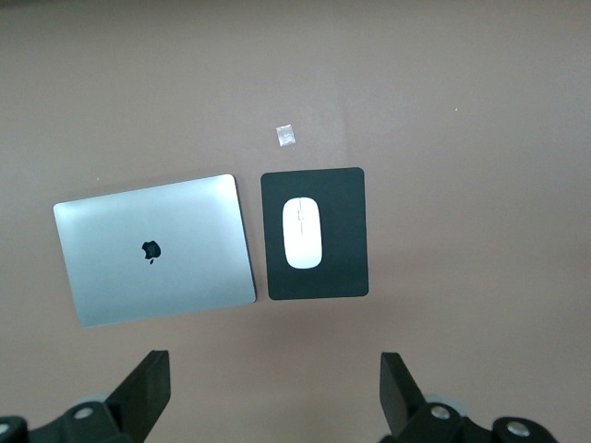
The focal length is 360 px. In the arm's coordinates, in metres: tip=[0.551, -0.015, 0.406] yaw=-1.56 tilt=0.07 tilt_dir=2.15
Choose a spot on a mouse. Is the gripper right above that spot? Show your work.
Mouse: at (302, 233)
Going straight down, the gripper lands at: (307, 231)
Error right in the picture ≈ -0.008 m
Error up in the picture ≈ -0.003 m
Picture right, in the arm's axes = (cos(yaw), sin(yaw)) = (cos(-1.56), sin(-1.56)) = (0.011, -1.000)
Picture up, in the arm's axes = (-sin(yaw), cos(yaw)) = (1.000, 0.011)
Move = error right · picture right + error up · picture up = -0.008 · (0.011, -1.000) + (-0.003) · (1.000, 0.011) = (-0.003, 0.008) m
New position = tip + move = (0.551, -0.015) + (-0.003, 0.008) = (0.548, -0.007) m
Length of the move = √((-0.003)² + 0.008²) = 0.009 m
Lined up (within 0.02 m)? 0.009 < 0.02, so yes
